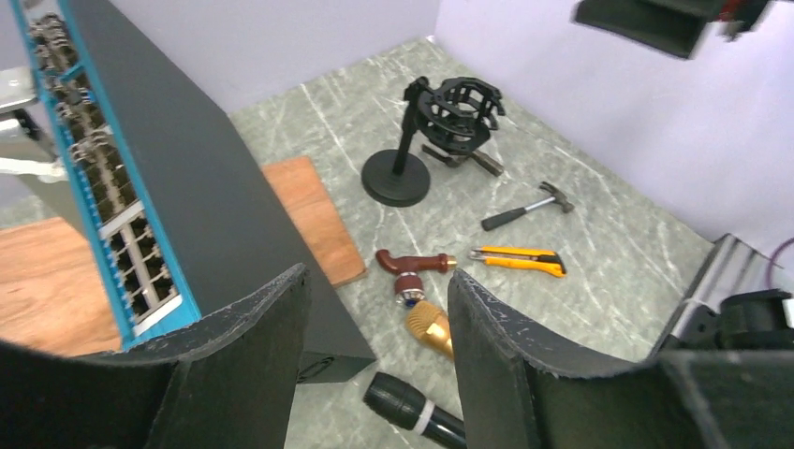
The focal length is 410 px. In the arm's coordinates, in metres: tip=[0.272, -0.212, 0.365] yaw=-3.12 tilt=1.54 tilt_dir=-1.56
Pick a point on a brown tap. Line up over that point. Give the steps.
Brown tap: pixel (406, 266)
Going straight down, the gripper lands at: (337, 441)
Offset right in the image ≈ 0.072 m
Offset up in the image ≈ 0.209 m
Image right, in the arm's axes = (cos(yaw), sin(yaw)) = (cos(-3.12), sin(-3.12)) = (-1.000, -0.022)
Image up, in the arm's axes = (-sin(yaw), cos(yaw)) = (0.022, -1.000)
Move = offset right × image right + offset up × image up = 0.072 × (-1.000, -0.022) + 0.209 × (0.022, -1.000) = (-0.067, -0.211) m
New position = tip + move = (0.272, -0.212) + (-0.067, -0.211) = (0.205, -0.423) m
Distance to move = √((-0.067)² + (-0.211)²) = 0.221 m
Lined up before moving (within 0.02 m)? 0.221 ≥ 0.02, so no
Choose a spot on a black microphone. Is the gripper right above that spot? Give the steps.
Black microphone: pixel (395, 399)
Going straight down, the gripper lands at: (337, 441)
Offset right in the image ≈ 0.056 m
Offset up in the image ≈ 0.036 m
Image right, in the arm's axes = (cos(yaw), sin(yaw)) = (cos(-3.12), sin(-3.12)) = (-1.000, -0.022)
Image up, in the arm's axes = (-sin(yaw), cos(yaw)) = (0.022, -1.000)
Move = offset right × image right + offset up × image up = 0.056 × (-1.000, -0.022) + 0.036 × (0.022, -1.000) = (-0.055, -0.037) m
New position = tip + move = (0.272, -0.212) + (-0.055, -0.037) = (0.217, -0.249) m
Distance to move = √((-0.055)² + (-0.037)²) = 0.066 m
Lined up (within 0.02 m)? 0.066 ≥ 0.02, so no
